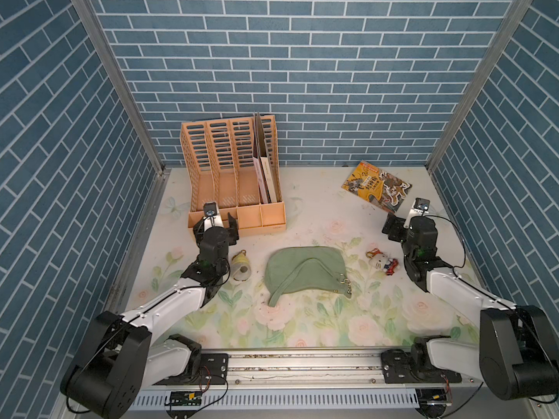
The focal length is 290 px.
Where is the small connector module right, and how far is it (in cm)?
(432, 402), 71.7 cm
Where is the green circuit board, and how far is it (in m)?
(180, 397), 0.733 m
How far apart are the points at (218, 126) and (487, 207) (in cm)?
95.4
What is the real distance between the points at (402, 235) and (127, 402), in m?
0.69
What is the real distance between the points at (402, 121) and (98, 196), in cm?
108.0
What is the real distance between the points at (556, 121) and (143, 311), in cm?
100.4
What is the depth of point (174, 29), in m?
0.84
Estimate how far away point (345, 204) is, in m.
1.12
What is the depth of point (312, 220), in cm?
106.4
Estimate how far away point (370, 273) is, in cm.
93.0
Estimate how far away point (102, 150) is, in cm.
87.9
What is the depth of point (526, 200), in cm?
78.4
